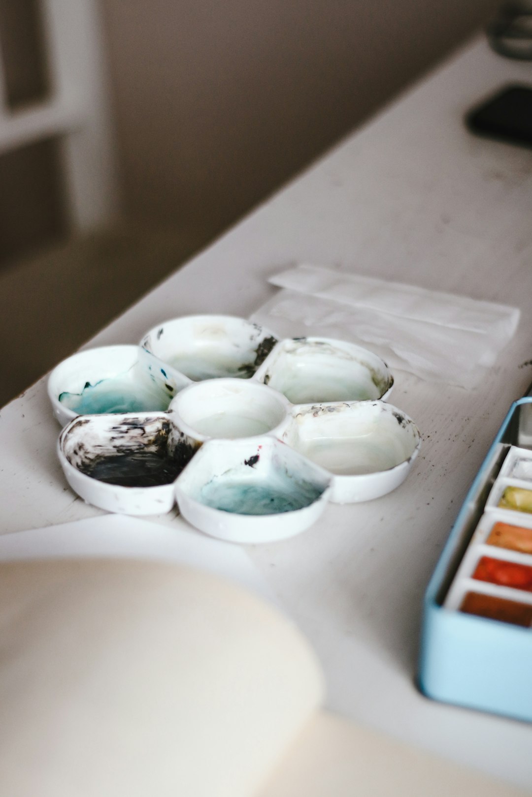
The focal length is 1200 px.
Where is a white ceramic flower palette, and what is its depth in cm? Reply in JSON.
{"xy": [230, 427], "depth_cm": 42.7}
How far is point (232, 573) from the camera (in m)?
0.375
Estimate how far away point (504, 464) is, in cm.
38.7
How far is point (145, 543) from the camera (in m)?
0.385
